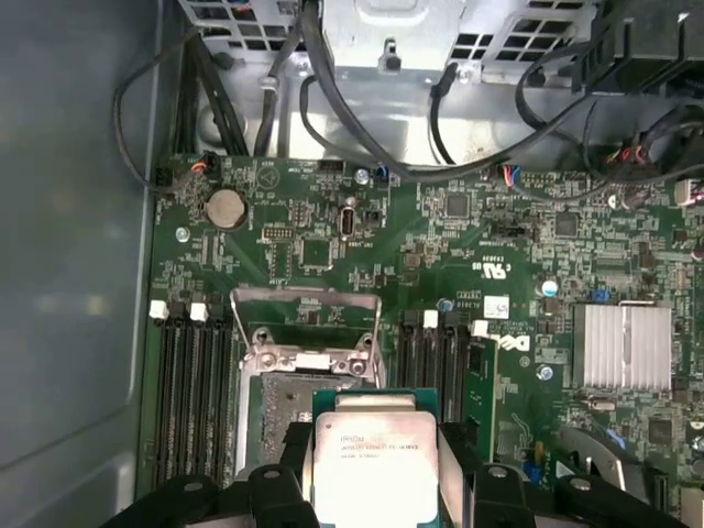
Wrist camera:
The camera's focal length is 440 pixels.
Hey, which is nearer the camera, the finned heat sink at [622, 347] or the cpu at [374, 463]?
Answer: the cpu
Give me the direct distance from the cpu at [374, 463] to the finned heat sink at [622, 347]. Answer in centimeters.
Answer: 14.5 cm
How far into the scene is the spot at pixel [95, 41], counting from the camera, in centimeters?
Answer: 17.9 cm
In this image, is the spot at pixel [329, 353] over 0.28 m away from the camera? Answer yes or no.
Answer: no
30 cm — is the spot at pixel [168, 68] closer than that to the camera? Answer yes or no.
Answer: yes
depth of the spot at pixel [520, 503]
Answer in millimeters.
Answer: 94 mm
